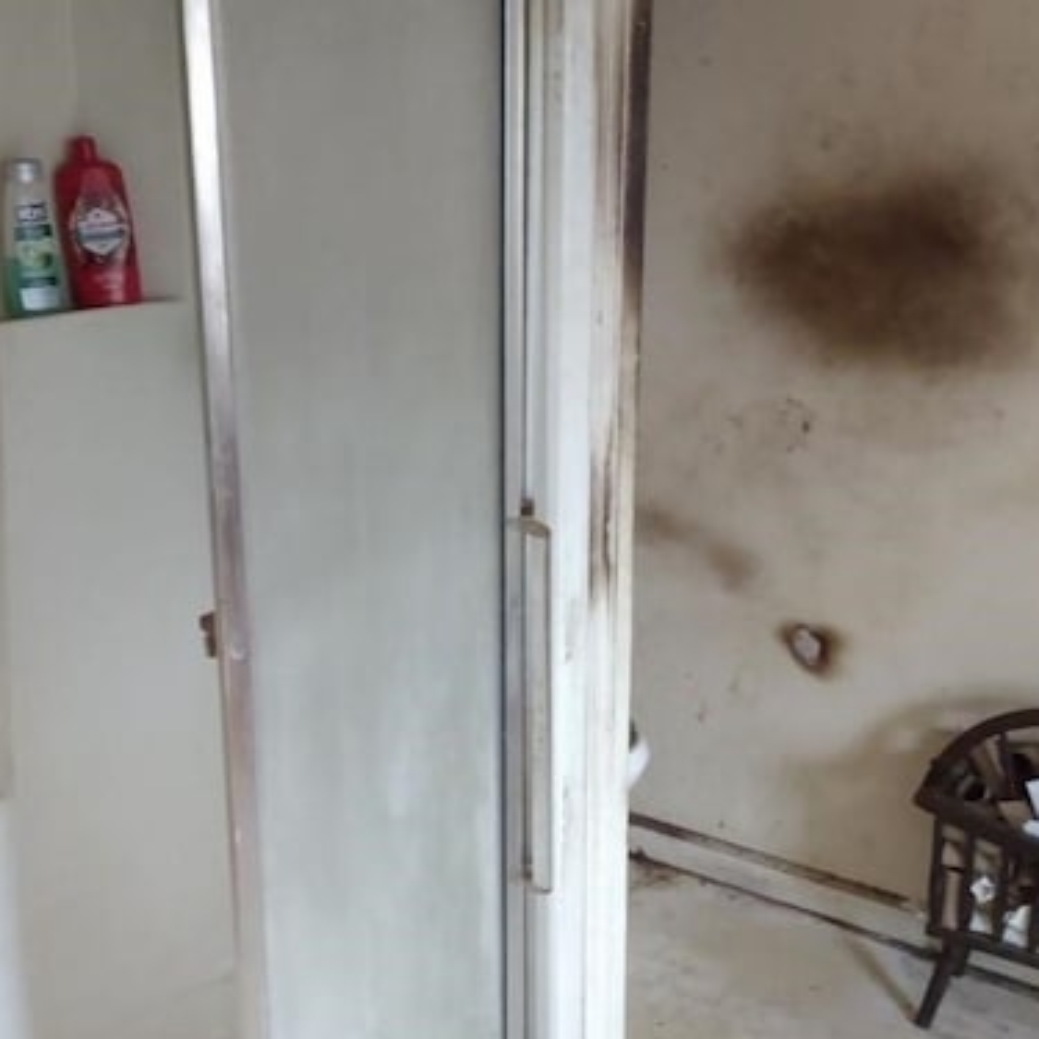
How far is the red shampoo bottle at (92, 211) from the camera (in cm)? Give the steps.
Edge pixels: (82, 134), (107, 307)
True span ≈ 22.8 cm
Span in pixels = √((107 − 82)² + (307 − 134)²) = 175 px
Focal length ≈ 1500 px
Distance from the camera = focal length × true span ÷ span in pixels = 1500 × 22.8 ÷ 175 = 195.4 cm
